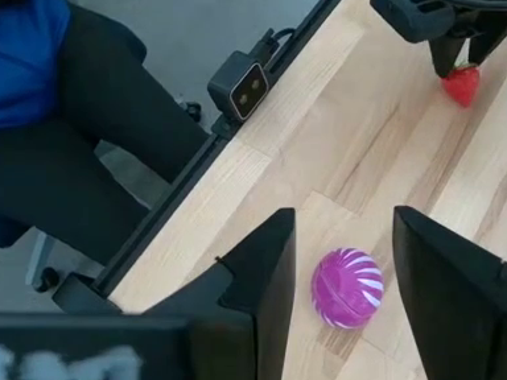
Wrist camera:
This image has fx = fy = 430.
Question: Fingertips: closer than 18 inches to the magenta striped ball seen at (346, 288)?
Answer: yes

